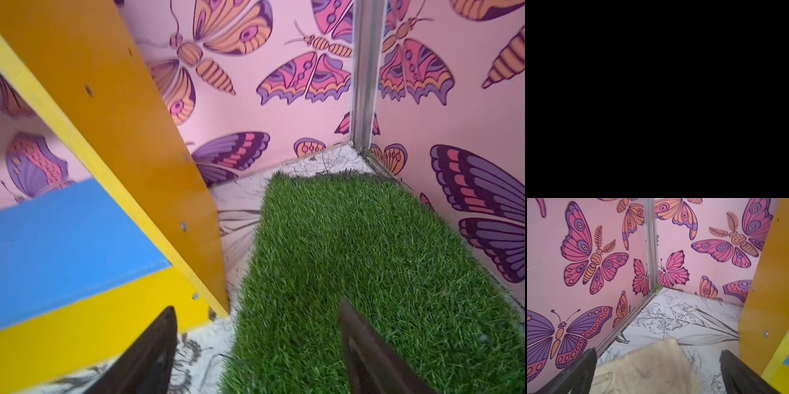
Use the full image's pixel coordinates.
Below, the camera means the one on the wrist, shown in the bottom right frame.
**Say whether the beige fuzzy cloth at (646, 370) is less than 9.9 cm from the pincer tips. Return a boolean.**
false

